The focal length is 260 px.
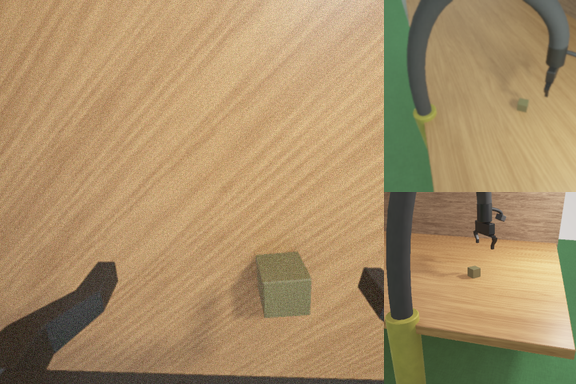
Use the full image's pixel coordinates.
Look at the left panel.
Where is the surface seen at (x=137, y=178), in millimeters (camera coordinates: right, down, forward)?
(-44, -11, 218)

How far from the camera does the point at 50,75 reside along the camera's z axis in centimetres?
19.3

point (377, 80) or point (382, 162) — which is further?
point (382, 162)

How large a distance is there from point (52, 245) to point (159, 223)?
103 millimetres

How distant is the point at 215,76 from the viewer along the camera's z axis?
0.184m

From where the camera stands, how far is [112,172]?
0.713ft

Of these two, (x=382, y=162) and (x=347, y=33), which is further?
(x=382, y=162)

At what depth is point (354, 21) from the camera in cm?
16.4

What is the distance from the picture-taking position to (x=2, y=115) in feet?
0.677

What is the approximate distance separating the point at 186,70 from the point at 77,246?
0.181 meters

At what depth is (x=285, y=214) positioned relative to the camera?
0.220 meters

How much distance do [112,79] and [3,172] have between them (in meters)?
0.122

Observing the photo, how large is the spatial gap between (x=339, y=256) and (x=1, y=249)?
1.025 ft

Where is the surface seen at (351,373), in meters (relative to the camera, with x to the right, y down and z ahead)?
(0.182, 0.207, 0.288)

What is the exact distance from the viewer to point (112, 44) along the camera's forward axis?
0.596 ft

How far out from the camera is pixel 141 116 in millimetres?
198
